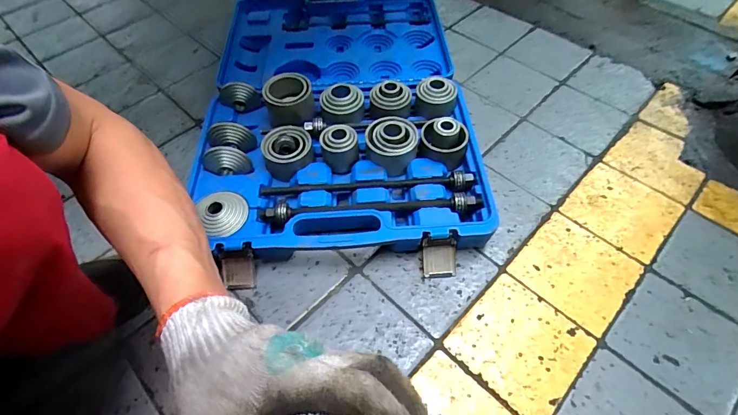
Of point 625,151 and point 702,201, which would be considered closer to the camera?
point 702,201

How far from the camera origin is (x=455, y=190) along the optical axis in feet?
2.04

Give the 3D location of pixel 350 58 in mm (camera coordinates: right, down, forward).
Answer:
(-42, -336, 871)

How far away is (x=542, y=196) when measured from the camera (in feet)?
2.15

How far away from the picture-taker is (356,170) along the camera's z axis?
0.65 metres

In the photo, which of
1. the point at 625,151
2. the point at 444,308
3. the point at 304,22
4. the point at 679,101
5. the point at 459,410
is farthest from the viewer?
the point at 304,22

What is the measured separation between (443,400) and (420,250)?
206 mm

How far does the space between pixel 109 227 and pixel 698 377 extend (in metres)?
0.68

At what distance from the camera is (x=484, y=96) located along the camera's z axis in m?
0.81

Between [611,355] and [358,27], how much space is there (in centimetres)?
79.3

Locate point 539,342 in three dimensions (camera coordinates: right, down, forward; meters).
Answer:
(0.228, 0.180, 0.517)

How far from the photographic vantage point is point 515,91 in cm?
79.0

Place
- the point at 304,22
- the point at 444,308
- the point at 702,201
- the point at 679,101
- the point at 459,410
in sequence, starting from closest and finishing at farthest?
the point at 459,410 → the point at 444,308 → the point at 702,201 → the point at 679,101 → the point at 304,22

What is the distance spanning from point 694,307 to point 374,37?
2.511 feet

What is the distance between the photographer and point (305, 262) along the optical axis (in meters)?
0.60

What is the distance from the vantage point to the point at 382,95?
2.313ft

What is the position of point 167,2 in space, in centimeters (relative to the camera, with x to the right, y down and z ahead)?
(-53.2, -54.2, 102.1)

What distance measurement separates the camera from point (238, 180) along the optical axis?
64.9cm

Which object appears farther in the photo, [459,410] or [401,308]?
[401,308]

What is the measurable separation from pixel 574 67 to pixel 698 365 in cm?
61.7

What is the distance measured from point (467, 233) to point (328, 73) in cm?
48.3

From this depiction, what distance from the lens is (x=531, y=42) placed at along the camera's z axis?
90.8 cm

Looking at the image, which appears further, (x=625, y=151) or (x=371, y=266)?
(x=625, y=151)
